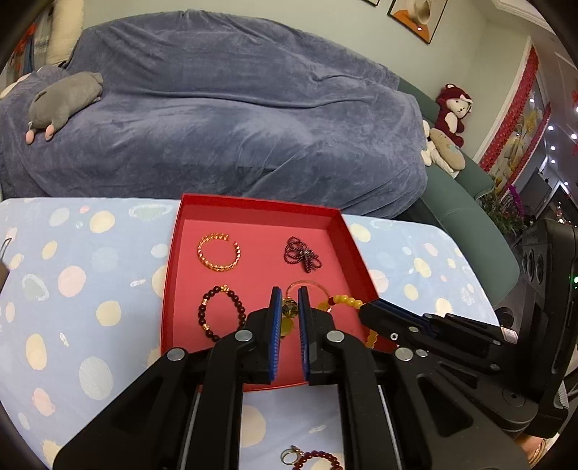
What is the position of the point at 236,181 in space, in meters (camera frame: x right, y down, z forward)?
(-0.186, -0.187, 0.751)

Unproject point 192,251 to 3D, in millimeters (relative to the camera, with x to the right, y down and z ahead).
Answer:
(-127, 22, 272)

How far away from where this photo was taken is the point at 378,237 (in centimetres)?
42.0

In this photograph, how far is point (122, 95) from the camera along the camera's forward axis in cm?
68.2

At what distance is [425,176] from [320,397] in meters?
1.215

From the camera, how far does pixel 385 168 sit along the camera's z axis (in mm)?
920

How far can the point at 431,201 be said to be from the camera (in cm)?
100.3

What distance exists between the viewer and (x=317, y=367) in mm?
65

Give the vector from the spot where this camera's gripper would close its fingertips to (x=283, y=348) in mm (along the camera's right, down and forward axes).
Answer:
(-6, 91, 94)

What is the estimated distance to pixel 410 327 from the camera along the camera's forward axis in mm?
117

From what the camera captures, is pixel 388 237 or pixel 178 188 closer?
pixel 388 237

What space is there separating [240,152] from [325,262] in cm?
52.3

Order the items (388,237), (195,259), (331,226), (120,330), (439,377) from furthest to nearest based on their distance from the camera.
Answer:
(388,237) → (331,226) → (195,259) → (120,330) → (439,377)

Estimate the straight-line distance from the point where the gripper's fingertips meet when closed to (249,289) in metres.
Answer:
0.146

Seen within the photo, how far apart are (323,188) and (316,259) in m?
0.591

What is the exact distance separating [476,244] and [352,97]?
0.974 metres

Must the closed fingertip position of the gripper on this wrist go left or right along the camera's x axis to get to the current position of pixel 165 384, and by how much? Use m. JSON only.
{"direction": "left", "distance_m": 0.038}

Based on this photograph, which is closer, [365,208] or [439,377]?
[439,377]

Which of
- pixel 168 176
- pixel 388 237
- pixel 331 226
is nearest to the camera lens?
pixel 331 226

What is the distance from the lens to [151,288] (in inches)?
8.66

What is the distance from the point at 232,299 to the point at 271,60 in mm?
1111

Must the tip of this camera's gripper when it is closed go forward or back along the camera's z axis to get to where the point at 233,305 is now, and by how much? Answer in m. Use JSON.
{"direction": "forward", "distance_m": 0.111}

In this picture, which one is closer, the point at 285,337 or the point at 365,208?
the point at 285,337

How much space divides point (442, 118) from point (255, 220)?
2.097 meters

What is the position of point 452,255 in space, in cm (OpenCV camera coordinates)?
(44.1, 5.5, 48.4)

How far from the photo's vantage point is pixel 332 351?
0.071 meters

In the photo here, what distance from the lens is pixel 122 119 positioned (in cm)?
55.3
